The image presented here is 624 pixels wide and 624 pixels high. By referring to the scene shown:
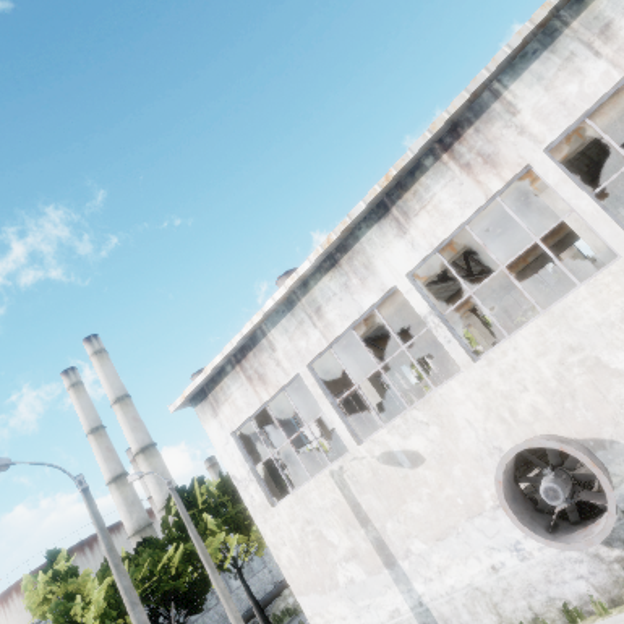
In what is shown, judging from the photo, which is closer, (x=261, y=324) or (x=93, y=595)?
(x=261, y=324)

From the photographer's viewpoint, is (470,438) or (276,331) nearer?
(470,438)

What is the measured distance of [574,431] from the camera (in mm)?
11293

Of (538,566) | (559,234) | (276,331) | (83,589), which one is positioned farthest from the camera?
(83,589)

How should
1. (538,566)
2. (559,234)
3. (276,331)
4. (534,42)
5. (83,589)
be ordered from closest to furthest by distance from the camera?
(534,42) < (538,566) < (276,331) < (559,234) < (83,589)

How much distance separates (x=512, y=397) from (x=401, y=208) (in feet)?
16.7

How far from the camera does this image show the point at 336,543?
15259 millimetres

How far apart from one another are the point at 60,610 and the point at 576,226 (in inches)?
1101

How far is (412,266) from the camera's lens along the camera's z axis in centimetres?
1289

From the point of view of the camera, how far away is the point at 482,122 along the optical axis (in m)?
11.5

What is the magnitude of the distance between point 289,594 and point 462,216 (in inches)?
1325

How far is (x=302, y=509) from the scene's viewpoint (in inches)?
624

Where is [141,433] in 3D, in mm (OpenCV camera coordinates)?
(-18233, 12743, 55506)

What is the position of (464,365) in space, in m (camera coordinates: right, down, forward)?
(3.54, 1.19, 12.46)

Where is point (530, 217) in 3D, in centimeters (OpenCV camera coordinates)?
(1085, -479, 2615)

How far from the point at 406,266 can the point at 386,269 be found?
1.78ft

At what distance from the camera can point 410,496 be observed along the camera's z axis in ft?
45.0

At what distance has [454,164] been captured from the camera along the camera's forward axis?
1197 centimetres

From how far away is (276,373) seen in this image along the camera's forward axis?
1583 cm

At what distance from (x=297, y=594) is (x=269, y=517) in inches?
90.4

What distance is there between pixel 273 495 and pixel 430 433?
22.9 ft

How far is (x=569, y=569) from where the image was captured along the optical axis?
38.5 feet

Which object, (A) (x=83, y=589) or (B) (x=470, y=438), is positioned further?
(A) (x=83, y=589)
